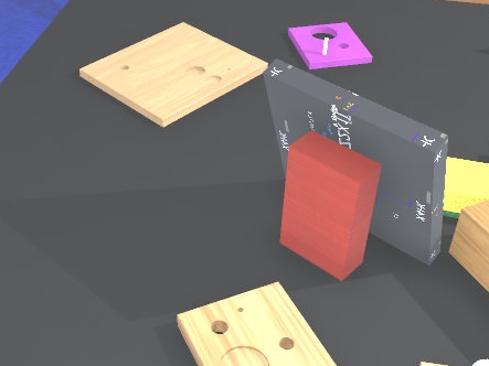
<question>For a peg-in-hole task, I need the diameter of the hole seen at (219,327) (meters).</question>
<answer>0.015 m</answer>
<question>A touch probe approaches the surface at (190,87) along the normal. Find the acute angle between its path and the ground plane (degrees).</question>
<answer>90 deg</answer>
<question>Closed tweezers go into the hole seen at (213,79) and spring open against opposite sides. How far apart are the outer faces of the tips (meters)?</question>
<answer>0.020 m</answer>
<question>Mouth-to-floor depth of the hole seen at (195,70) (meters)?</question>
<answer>0.005 m</answer>
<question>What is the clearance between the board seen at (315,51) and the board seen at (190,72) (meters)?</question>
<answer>0.053 m</answer>
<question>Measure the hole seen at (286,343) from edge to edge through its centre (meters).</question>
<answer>0.013 m</answer>
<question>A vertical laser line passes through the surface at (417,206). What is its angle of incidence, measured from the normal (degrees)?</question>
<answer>72 deg</answer>
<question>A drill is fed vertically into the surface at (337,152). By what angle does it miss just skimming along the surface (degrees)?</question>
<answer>90 deg</answer>
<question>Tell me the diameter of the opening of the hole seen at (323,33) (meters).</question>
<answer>0.037 m</answer>
